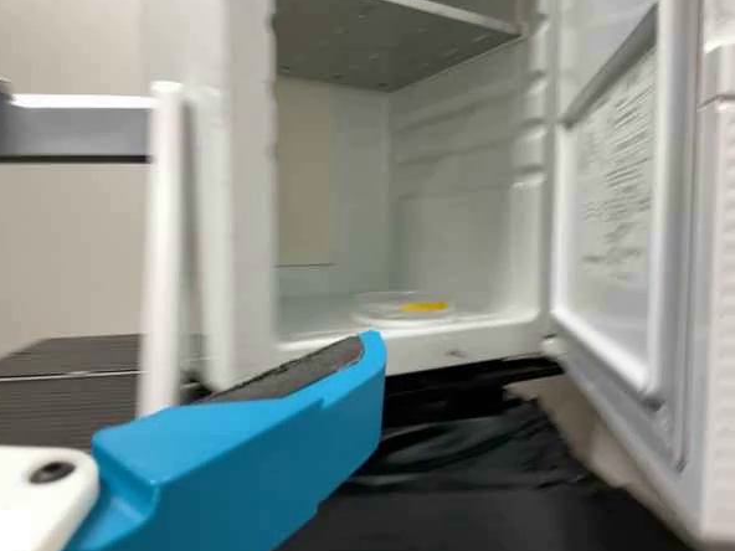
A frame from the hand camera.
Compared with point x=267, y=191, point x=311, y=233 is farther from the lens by 11.6 inches.
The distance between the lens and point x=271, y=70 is 15.3 inches.
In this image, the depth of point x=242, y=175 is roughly 15.0 inches.
